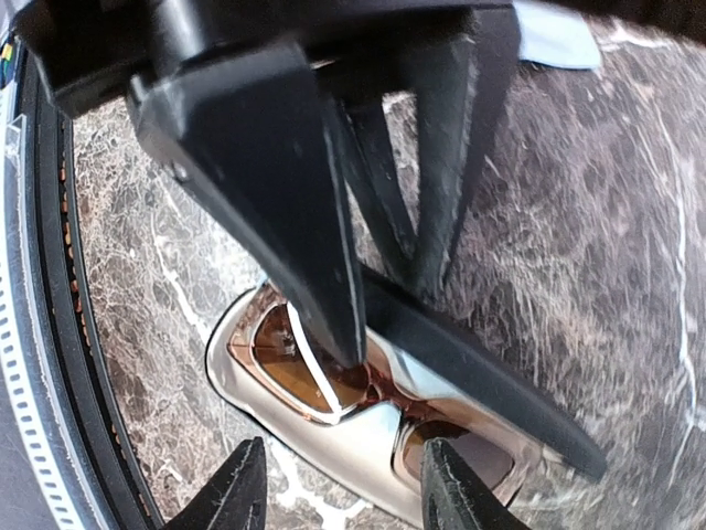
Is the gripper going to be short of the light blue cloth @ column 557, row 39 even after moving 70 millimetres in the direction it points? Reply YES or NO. YES
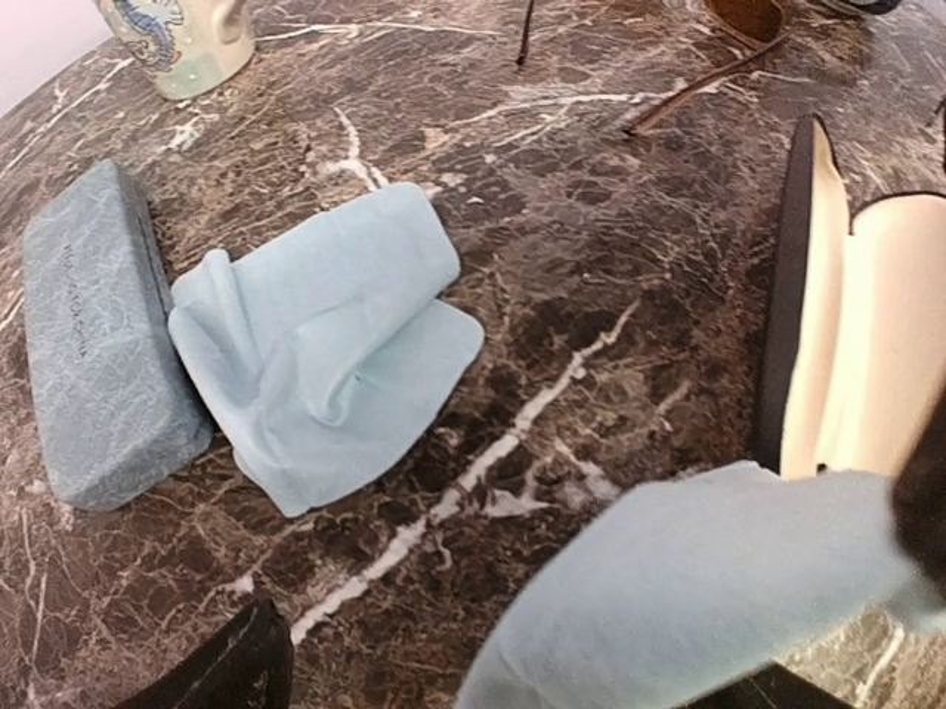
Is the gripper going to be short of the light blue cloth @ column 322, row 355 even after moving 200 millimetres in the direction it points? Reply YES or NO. NO
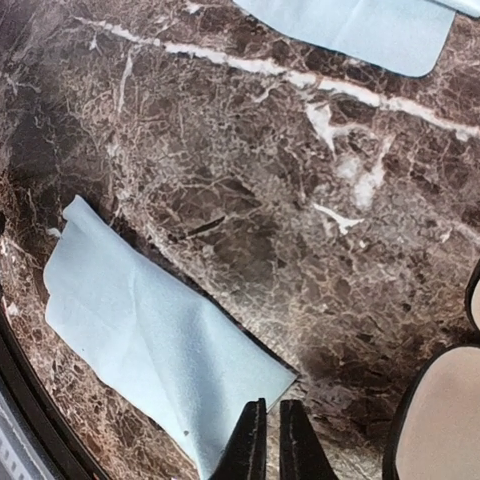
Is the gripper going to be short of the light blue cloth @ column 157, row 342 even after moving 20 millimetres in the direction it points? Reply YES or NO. YES
